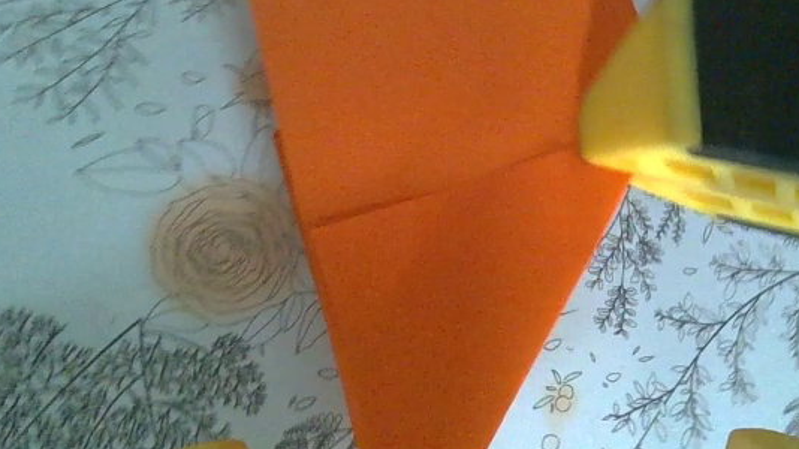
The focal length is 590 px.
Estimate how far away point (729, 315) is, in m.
0.211
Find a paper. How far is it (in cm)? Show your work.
Location: (436, 39)
Edges: (307, 247), (625, 182)
Apparent span = √((625 − 307)² + (247 − 182)²) = 325 px
True span ≈ 7.7 cm
Depth = focal length × true span ÷ apparent span = 590 × 7.7 ÷ 325 = 14.0 cm
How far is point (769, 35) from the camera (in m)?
0.093
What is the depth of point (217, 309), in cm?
16.3
